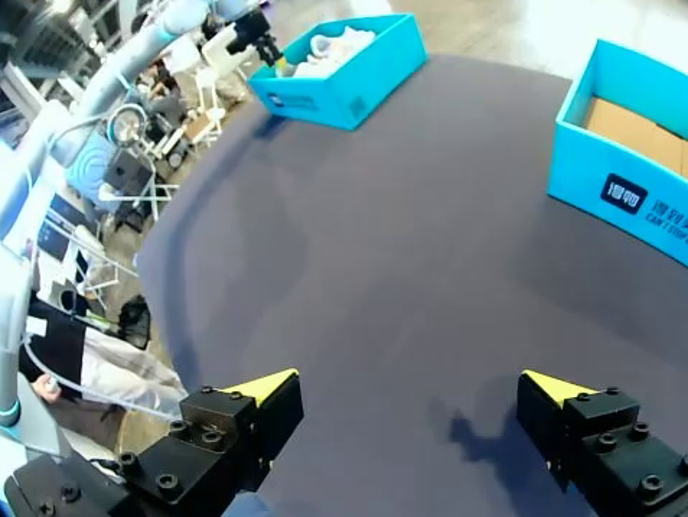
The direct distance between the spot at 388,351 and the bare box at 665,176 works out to 402 millimetres.
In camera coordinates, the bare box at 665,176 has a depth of 170 millimetres.
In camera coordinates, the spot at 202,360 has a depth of 541 millimetres.
